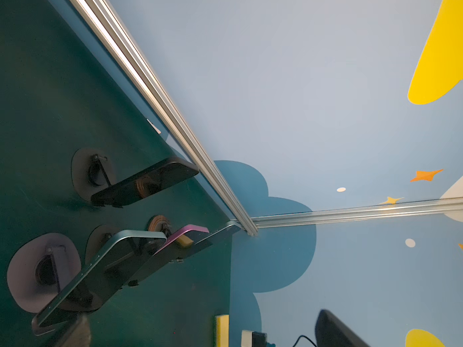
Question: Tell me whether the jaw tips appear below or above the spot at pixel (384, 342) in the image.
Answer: Above

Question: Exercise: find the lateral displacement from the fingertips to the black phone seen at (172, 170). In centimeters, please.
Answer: Left 3.4 cm

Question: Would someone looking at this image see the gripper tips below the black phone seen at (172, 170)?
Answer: Yes

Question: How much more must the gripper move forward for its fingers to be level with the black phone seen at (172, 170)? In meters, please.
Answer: 0.200 m

